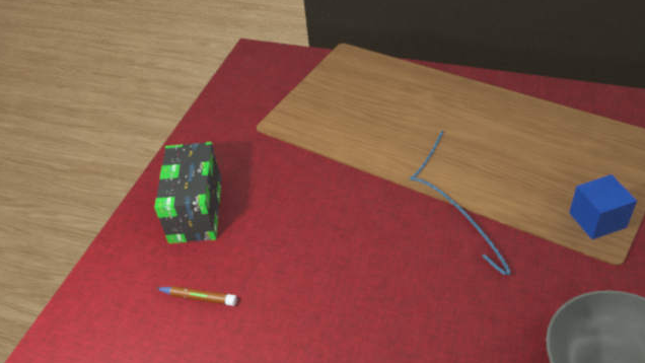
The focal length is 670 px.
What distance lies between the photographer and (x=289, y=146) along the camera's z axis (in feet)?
3.50

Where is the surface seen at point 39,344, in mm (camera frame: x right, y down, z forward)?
(-363, 208, 841)

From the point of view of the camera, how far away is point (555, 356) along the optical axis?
746 mm

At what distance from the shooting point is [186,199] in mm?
895

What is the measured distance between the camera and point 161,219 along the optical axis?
2.975 feet

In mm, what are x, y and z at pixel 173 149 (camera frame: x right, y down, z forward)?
(-215, -46, 968)

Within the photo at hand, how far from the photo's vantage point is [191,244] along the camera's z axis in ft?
3.08

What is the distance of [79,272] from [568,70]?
1.12 m

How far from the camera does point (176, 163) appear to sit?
3.104 ft

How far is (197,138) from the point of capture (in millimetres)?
1101

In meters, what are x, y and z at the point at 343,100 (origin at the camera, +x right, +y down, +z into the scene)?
(0.034, -0.135, 1.133)

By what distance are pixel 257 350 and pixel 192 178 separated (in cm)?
25.8

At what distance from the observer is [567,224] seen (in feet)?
2.97

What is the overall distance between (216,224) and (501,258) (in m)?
0.39

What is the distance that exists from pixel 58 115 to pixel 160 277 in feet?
6.51

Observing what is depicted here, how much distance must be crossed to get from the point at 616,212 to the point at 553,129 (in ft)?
0.72

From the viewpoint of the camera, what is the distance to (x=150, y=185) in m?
1.03
